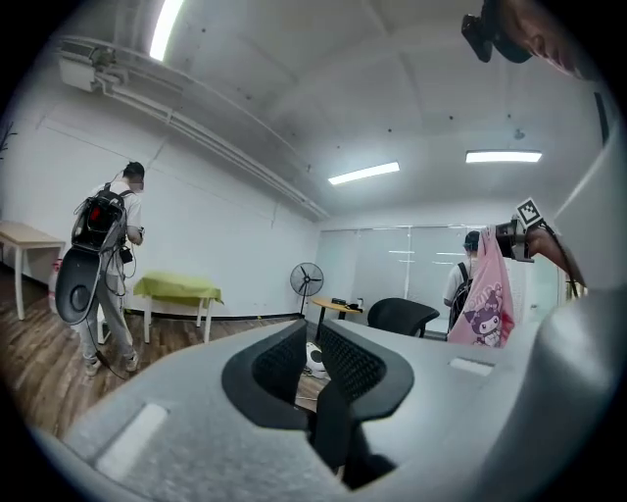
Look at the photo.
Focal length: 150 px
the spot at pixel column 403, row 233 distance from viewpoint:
278.1 centimeters
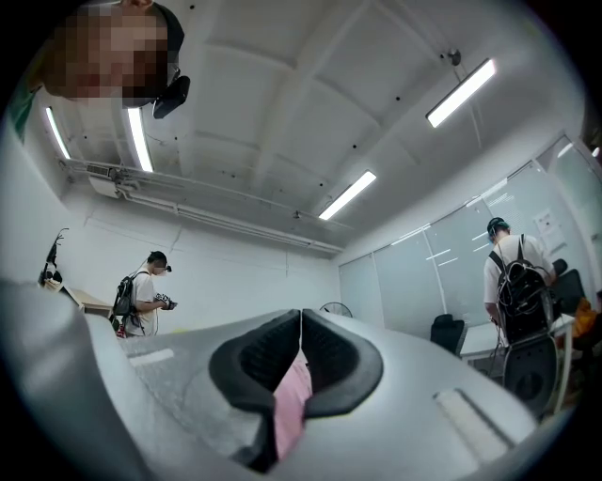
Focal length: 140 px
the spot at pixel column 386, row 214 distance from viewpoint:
283.9 centimeters
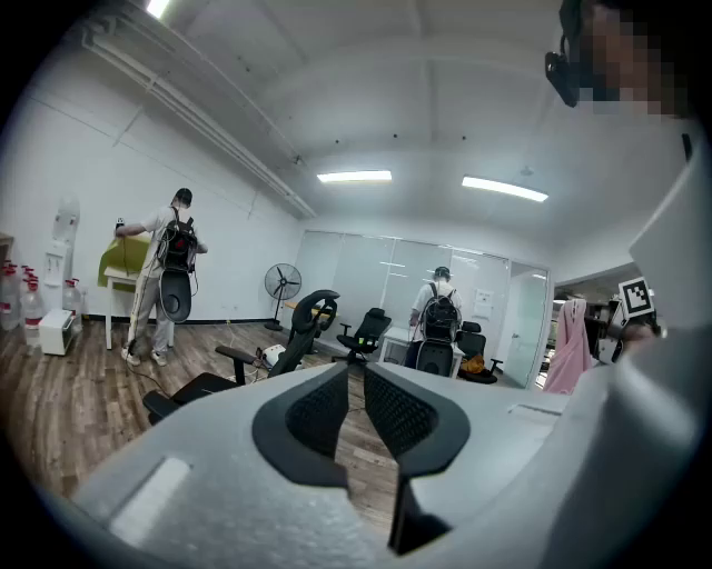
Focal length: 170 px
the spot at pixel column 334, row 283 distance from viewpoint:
356.4 centimeters
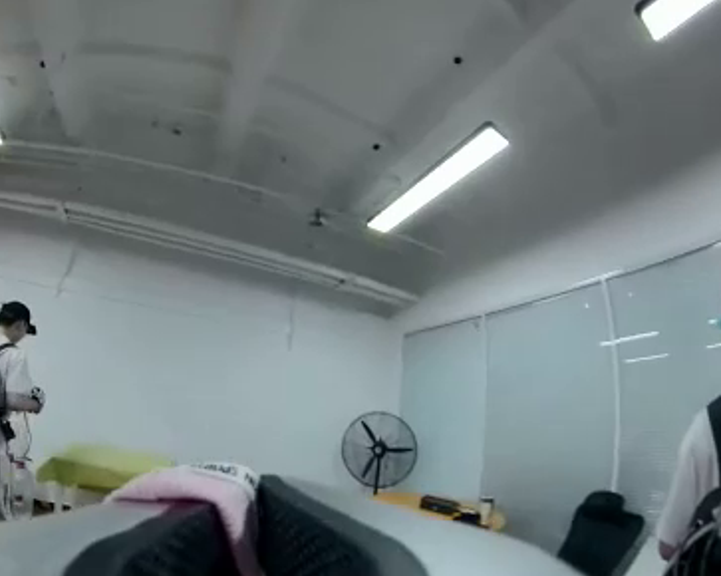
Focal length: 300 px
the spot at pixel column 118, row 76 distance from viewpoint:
180.5 centimeters
